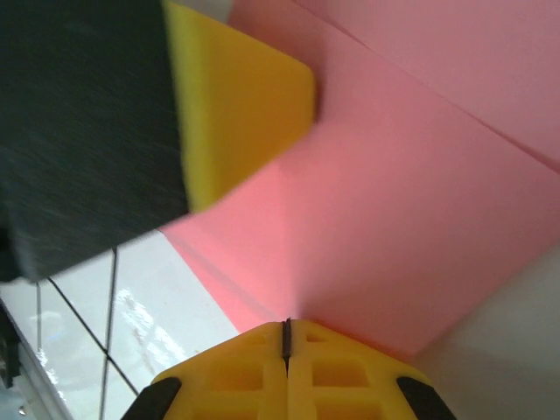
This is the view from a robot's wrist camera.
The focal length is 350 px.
What's the distance to the surface at 374,171 from the camera position? No need to be exact.
Estimated at 8 centimetres.
How far away from the viewer does the surface at 272,133 sit? No need to be exact.
7 centimetres.
How far back from the lens is the surface at 371,227? No need to be exact.
Roughly 8 centimetres.
What's farther from the viewpoint: the surface at 206,262 or the surface at 411,273?
That would be the surface at 206,262.
